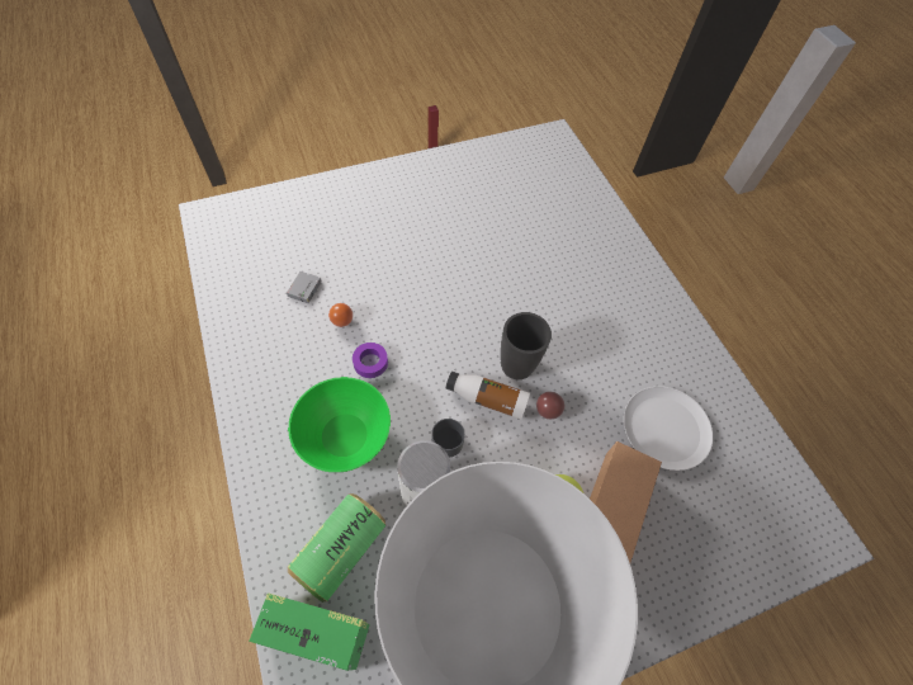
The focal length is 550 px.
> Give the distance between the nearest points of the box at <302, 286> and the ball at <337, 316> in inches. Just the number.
2.0
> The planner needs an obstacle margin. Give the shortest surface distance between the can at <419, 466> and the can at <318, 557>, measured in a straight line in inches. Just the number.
1.4
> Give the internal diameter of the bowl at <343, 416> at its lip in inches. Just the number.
5.4
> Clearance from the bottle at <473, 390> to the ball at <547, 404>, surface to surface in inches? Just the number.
0.6
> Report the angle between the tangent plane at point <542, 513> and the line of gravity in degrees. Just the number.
10
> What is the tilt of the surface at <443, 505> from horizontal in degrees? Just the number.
81
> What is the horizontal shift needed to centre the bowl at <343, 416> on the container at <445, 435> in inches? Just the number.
6.0
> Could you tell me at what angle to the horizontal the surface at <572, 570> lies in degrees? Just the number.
77
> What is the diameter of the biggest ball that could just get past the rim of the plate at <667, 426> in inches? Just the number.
5.3
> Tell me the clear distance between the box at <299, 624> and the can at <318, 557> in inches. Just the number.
0.3
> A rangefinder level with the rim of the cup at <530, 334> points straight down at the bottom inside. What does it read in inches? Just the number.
4.0
